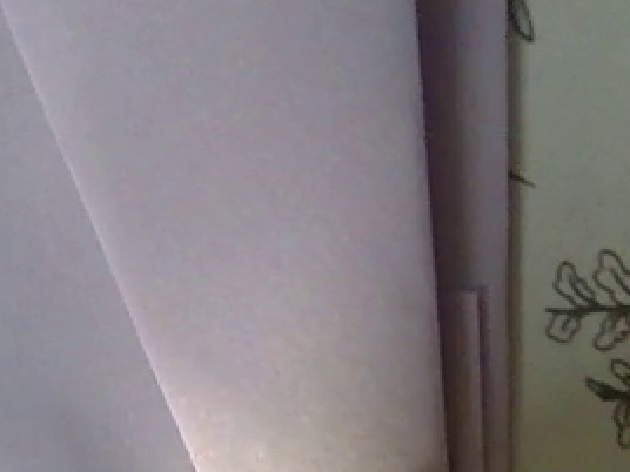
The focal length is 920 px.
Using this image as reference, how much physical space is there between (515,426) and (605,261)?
1.5 centimetres

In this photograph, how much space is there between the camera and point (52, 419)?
10.9cm

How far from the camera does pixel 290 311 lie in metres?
0.08

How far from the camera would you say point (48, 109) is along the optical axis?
9.9cm

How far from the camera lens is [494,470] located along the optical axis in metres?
0.07

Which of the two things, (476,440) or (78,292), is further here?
(78,292)

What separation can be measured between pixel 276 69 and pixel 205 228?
0.02 meters

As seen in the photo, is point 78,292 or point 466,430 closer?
point 466,430

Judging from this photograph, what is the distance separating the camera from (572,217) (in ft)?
0.23

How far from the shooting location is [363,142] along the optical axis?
0.245 feet

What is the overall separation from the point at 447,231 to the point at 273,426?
0.03m

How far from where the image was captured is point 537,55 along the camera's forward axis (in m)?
0.07

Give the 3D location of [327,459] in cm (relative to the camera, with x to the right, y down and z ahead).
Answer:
(0.1, 2.0, 8.2)

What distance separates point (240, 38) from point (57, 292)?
0.04 m

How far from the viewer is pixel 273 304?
3.25 inches

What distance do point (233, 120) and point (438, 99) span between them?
0.062 feet

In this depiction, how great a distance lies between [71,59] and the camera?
9.5 centimetres

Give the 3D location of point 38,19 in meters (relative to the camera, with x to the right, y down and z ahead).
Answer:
(-0.029, -0.022, 0.097)

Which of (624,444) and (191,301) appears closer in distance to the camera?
(624,444)

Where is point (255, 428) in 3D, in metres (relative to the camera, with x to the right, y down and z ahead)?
(-0.006, 0.019, 0.087)
